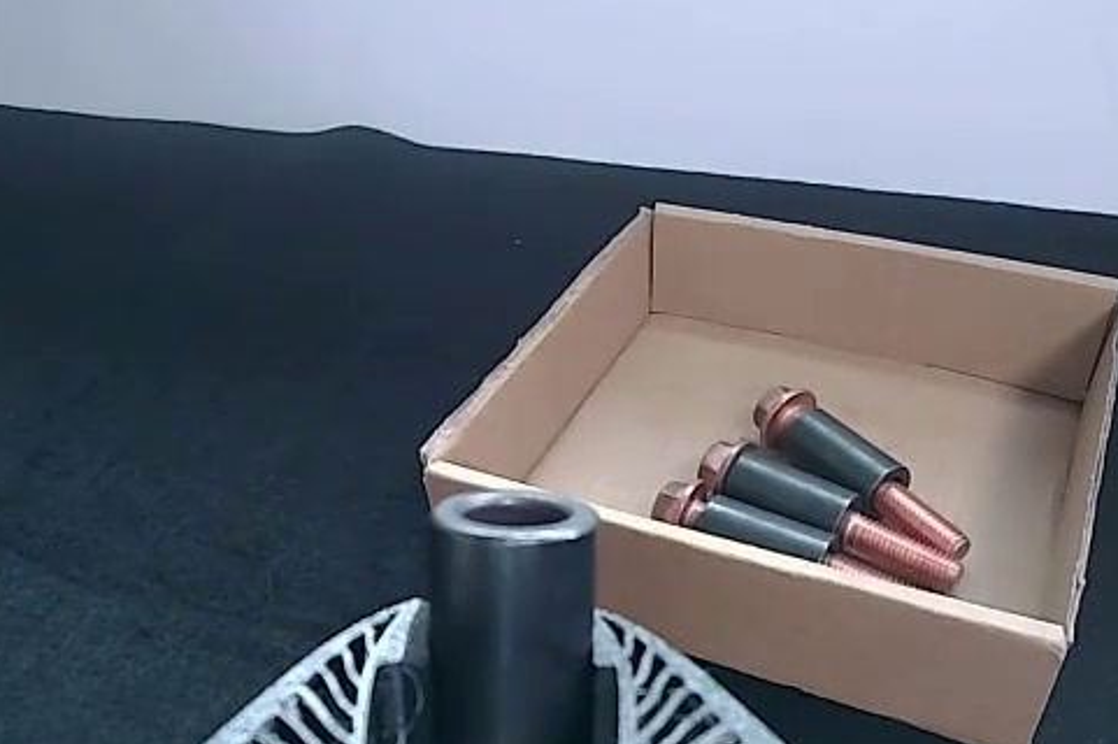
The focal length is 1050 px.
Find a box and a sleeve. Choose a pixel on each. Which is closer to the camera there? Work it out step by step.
Box: at (823, 617), depth: about 24.9 cm
Sleeve: at (514, 659), depth: about 11.4 cm
Depths: 11.4 < 24.9
Answer: sleeve
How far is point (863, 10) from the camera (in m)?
0.45
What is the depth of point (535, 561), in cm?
11.2
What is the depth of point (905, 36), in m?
0.45
